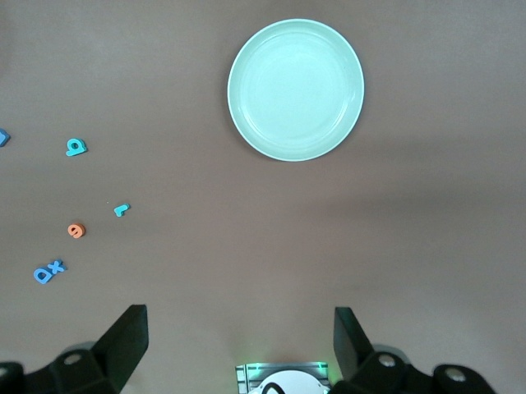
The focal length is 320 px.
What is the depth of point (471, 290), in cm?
60.3
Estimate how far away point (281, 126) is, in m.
0.50
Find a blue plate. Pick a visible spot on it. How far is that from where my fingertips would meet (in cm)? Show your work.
Where the fingertips would meet: at (244, 313), depth: about 16.4 cm
Blue plate: at (297, 77), depth: about 47.2 cm
Ahead = object depth - fingertip depth = 47.2 - 16.4 = 30.8 cm
Right of the fingertips: about 5.8 cm
Down from the fingertips: about -24.0 cm
Total distance = sqrt(ahead^2 + right^2 + down^2) = sqrt(30.8^2 + 5.8^2 + (-24.0)^2) = 39.5 cm
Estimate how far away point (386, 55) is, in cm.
46.4
